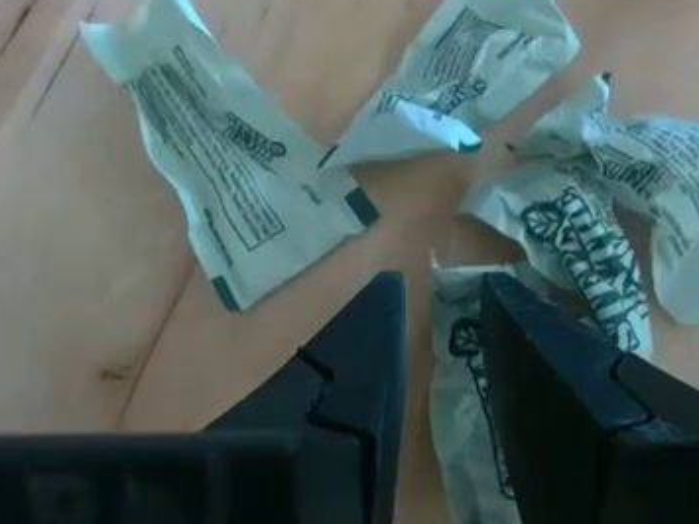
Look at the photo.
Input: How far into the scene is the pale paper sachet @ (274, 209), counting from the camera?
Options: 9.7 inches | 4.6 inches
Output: 4.6 inches
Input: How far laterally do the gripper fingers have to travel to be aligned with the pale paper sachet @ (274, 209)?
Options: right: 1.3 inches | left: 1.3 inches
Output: left: 1.3 inches
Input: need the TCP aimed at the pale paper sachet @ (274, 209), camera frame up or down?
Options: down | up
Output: up
